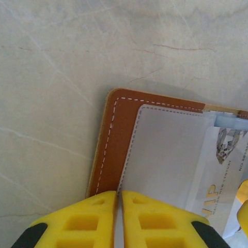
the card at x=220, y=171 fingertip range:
76 mm
